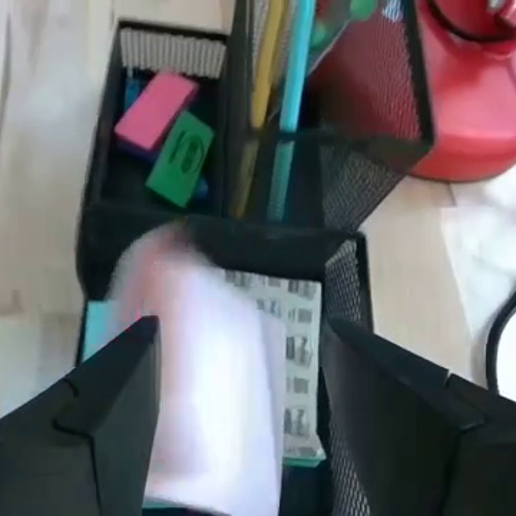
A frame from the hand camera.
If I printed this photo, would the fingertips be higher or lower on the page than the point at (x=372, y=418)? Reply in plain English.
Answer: In the photo, the fingertips appear higher than the point at (x=372, y=418).
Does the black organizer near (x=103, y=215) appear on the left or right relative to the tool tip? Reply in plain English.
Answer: To center on the black organizer near (x=103, y=215), the arm must translate left.
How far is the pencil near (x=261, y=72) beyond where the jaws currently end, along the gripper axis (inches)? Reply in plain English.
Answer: The axial distance from the jaws to the pencil near (x=261, y=72) is 4 in.
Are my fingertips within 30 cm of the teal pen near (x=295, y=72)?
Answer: yes
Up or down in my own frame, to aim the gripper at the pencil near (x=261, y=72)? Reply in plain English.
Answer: In the gripper frame, the vertical direction toward the pencil near (x=261, y=72) is up.
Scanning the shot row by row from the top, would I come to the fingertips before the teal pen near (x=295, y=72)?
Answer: No.
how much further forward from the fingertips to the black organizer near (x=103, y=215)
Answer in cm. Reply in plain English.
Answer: To be level with the black organizer near (x=103, y=215), the gripper must still advance 6 cm.
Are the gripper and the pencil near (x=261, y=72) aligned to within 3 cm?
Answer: no
